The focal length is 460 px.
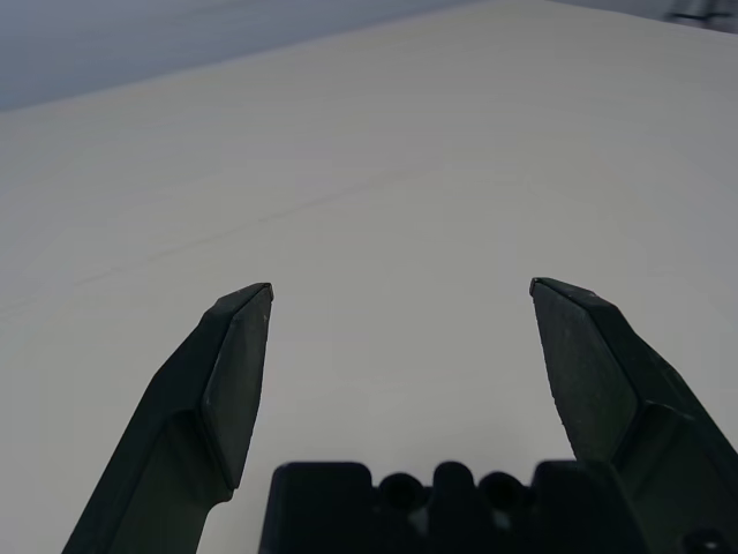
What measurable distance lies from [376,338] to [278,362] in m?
0.065

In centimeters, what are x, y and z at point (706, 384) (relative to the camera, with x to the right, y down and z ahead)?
(19.0, 6.0, 25.6)

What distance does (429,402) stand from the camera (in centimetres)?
26.4

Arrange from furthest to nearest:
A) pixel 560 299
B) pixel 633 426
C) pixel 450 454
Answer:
1. pixel 450 454
2. pixel 560 299
3. pixel 633 426

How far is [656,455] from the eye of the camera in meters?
0.076

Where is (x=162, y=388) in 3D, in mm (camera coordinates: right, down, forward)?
(-38, 20, 82)

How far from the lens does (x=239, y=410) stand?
96mm

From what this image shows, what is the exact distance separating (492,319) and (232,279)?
0.196 metres

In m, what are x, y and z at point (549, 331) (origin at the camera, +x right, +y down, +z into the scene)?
(0.045, 0.013, 0.114)

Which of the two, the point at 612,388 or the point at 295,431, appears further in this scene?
the point at 295,431

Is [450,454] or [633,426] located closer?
[633,426]

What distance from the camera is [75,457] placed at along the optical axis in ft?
0.791

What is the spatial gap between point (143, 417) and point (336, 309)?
9.78 inches

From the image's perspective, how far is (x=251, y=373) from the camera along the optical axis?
0.354 ft

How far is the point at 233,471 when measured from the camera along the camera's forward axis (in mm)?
89

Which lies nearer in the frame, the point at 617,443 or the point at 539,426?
the point at 617,443

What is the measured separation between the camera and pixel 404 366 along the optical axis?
0.285m

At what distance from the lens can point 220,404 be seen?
0.086 metres

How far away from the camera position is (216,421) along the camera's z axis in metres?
0.082

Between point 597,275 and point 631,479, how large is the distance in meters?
0.275

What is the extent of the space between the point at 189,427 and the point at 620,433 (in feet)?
0.249

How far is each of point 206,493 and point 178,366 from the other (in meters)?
0.025

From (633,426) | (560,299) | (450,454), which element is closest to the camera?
(633,426)
